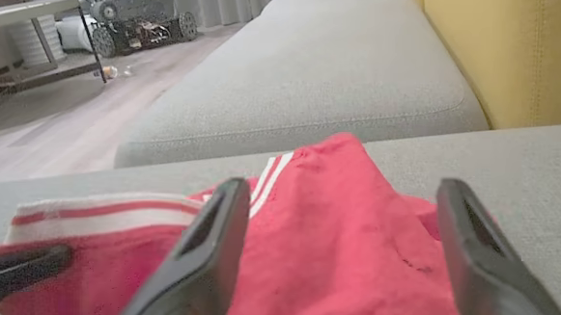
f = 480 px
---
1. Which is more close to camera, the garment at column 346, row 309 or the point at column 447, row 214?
point at column 447, row 214
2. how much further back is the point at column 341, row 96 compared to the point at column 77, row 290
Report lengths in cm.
49.9
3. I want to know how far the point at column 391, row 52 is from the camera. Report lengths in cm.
84.4
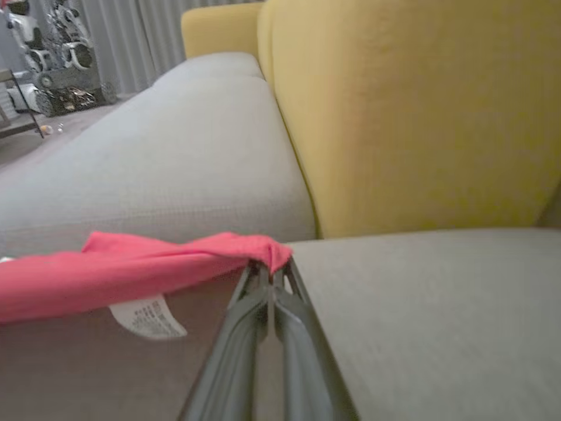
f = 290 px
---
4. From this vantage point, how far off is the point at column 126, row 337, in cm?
18.1
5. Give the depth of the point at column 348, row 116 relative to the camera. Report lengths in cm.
34.7
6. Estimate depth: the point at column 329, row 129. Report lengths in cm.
39.0
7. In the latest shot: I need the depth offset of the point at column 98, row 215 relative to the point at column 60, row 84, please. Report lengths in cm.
-218.7
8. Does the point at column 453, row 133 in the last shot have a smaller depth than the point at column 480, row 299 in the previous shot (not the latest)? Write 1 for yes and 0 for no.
0
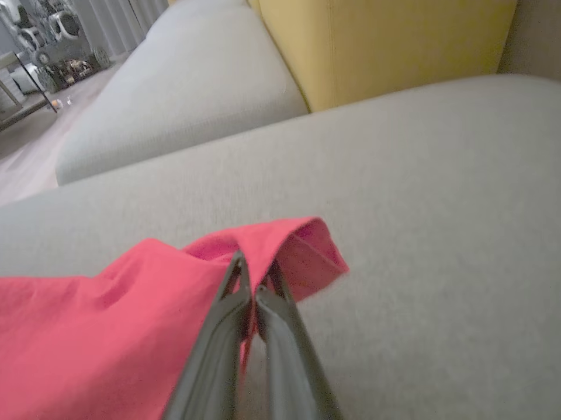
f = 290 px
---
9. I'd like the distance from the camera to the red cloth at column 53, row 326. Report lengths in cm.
15.3
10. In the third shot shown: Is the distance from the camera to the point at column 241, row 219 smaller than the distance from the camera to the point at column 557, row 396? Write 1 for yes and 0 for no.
0
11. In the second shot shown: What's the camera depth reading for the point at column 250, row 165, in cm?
52.1
